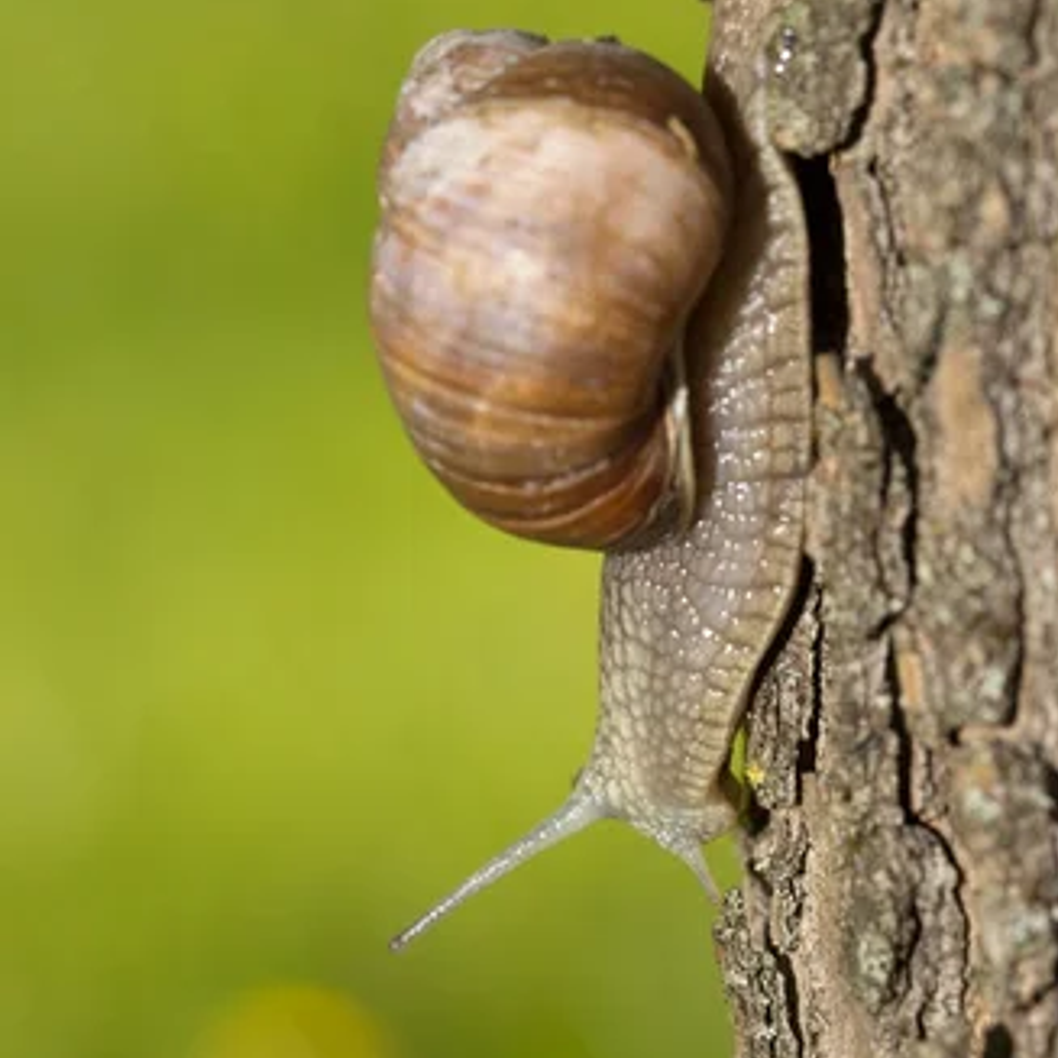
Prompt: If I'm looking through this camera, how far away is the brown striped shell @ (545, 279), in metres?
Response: Approx. 0.220m.

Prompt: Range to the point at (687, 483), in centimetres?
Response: Approx. 23.3cm.

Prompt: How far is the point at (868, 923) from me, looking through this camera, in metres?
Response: Approx. 0.212m.

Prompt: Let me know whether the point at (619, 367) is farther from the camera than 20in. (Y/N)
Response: N.

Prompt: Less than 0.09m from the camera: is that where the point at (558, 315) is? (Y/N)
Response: N.

